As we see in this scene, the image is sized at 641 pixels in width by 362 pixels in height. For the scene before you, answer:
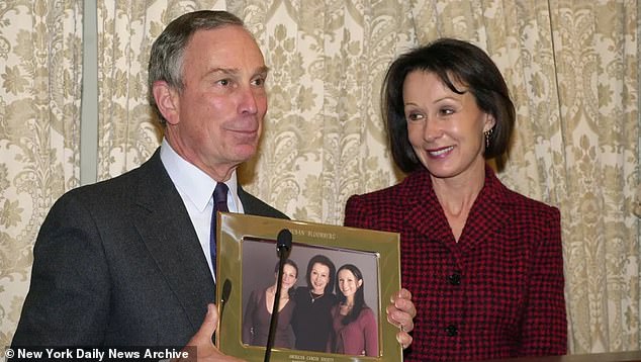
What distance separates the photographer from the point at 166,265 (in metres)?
2.67

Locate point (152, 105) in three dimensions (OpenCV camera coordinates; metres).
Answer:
(-0.52, -0.23, 3.08)

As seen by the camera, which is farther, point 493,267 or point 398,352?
point 493,267

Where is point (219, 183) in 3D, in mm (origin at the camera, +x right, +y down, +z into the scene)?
(-297, 7, 2930)

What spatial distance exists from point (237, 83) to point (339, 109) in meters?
1.28

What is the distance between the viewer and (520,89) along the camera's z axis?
4.37 m

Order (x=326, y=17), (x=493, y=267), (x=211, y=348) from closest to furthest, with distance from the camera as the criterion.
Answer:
(x=211, y=348)
(x=493, y=267)
(x=326, y=17)

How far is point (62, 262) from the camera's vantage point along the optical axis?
252 cm

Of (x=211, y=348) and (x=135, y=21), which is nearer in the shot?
(x=211, y=348)

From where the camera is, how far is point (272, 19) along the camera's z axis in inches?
157

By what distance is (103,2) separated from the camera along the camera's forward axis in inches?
144

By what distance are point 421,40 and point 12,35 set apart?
1.68 metres

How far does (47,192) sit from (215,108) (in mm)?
1023

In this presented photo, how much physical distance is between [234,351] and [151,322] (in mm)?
297

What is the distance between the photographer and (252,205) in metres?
3.11

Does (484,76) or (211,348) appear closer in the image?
(211,348)

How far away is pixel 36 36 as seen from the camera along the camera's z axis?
3.56m

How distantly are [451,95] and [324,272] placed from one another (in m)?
1.09

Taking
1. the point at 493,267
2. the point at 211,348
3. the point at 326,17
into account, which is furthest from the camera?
the point at 326,17

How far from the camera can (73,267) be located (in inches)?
99.0

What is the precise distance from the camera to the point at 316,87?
4.05m

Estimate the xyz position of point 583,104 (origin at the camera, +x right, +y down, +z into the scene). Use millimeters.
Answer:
(1216, -352, 4574)

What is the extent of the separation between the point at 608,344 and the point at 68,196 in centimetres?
283
